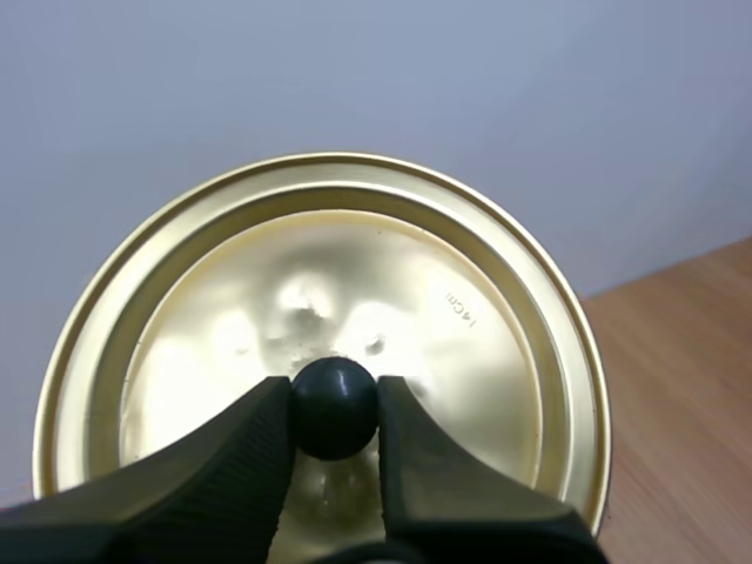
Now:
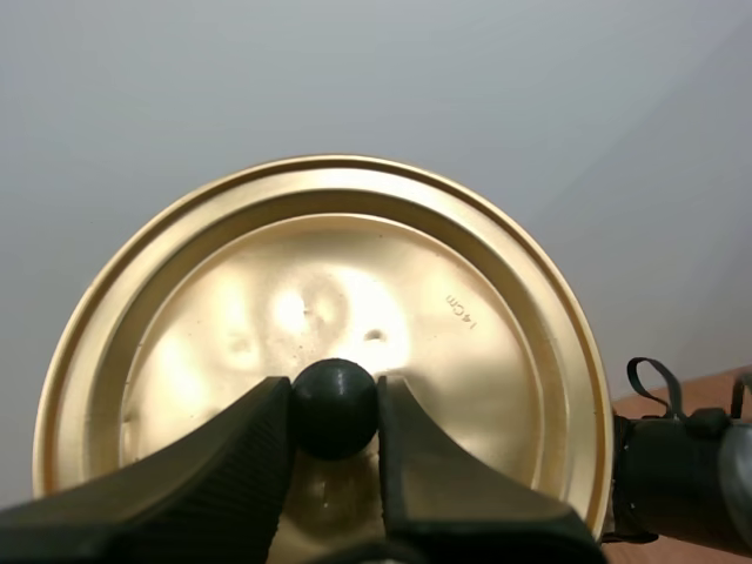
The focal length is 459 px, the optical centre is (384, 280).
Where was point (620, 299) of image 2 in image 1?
[624, 175]
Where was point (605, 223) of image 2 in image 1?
[628, 72]
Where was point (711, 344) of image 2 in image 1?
[698, 223]
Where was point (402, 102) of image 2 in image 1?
out of view
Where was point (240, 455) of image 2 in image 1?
on the gripper
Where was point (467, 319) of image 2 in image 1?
moved
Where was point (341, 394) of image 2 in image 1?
moved
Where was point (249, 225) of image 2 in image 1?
moved
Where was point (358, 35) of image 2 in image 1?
out of view
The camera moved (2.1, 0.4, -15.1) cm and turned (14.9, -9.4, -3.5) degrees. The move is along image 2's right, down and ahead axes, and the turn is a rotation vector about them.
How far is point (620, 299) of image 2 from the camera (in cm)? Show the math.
Match in image 1: (624, 175)
Lens distortion: small
Without the rotation = (624, 175) rotated by (-14.9, 9.4, 3.5) degrees = (726, 310)
Parallax in x = 726 − 620 = 106 px
Pixels from centre = 726 − 384 = 342 px
Depth = (focal length × move right − pixels from centre × move ahead) ÷ parallax = (459 × 2.1 − 342 × (-15.1)) ÷ 106 = (963.9 − (-5164.2)) ÷ 106 = 6128.1 ÷ 106 = 57.8 cm
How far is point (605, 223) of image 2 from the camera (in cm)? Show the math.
Match in image 1: (628, 72)
Lens distortion: small
Without the rotation = (628, 72) rotated by (-14.9, 9.4, 3.5) degrees = (719, 207)
Parallax in x = 719 − 605 = 114 px
Pixels from centre = 719 − 384 = 335 px
Depth = (focal length × move right − pixels from centre × move ahead) ÷ parallax = (459 × 2.1 − 335 × (-15.1)) ÷ 114 = (963.9 − (-5058.5)) ÷ 114 = 6022.4 ÷ 114 = 52.8 cm
